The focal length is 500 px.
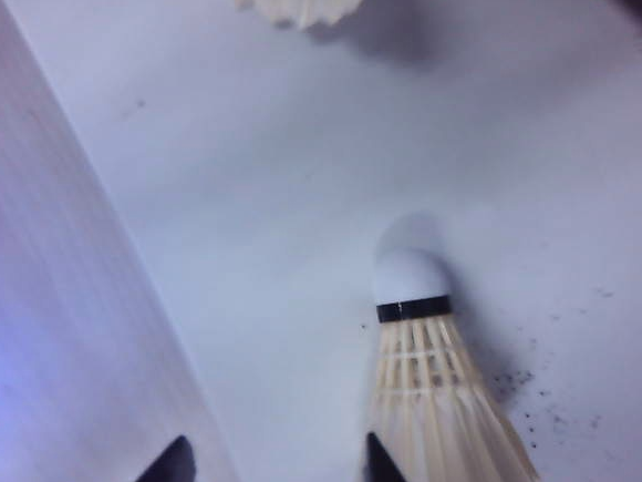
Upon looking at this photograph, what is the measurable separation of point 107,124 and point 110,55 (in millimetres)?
22

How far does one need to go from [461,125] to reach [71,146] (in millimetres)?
165

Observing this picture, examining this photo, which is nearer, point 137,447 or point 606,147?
point 606,147

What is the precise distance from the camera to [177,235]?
0.578 ft

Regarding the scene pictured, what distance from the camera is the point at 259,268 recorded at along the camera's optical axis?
181 millimetres

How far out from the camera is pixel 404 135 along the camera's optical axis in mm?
184

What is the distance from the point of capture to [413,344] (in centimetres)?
16.2

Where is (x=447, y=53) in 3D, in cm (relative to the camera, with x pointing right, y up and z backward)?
(4.6, 6.8, -18.4)

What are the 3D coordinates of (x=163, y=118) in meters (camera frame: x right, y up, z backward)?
(-0.053, 0.042, -0.172)

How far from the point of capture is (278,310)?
183 mm

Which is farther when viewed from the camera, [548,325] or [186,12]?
[548,325]

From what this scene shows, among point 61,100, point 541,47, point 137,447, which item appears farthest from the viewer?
point 137,447

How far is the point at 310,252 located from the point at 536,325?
95 mm

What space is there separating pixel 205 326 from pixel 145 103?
0.08 meters

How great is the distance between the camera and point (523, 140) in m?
0.19

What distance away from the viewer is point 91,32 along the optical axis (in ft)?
0.55

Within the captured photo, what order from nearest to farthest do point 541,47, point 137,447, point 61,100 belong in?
point 61,100 < point 541,47 < point 137,447

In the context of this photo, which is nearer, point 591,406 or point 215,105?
point 215,105

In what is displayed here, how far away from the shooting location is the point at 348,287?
18.6 centimetres

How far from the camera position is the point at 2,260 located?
223 millimetres

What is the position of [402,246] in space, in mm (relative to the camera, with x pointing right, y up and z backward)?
(30, -2, -188)

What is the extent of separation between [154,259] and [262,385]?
0.06 meters

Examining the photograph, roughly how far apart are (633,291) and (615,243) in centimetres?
2.2
